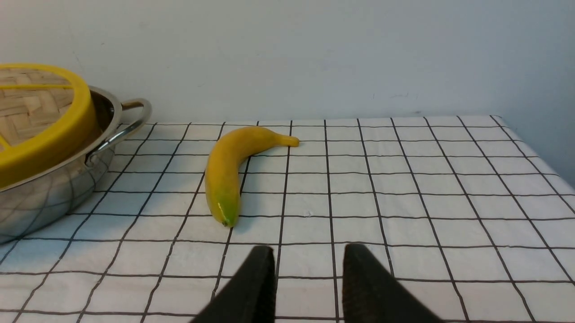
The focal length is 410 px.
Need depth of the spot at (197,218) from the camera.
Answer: 40.2 centimetres
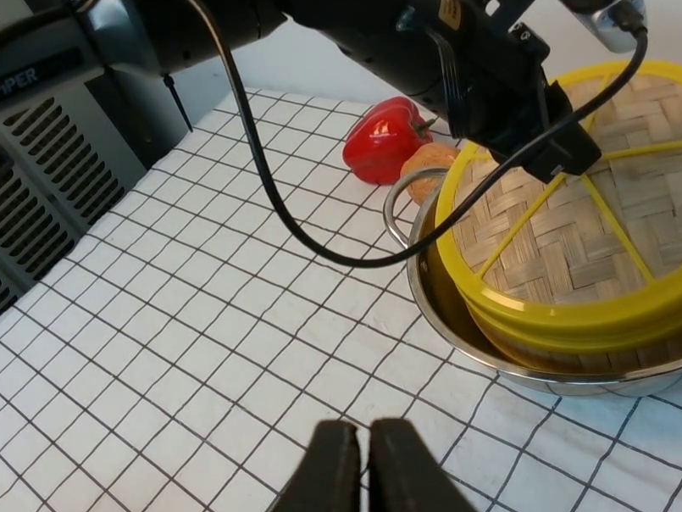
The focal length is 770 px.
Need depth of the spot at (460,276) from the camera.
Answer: 54.4 centimetres
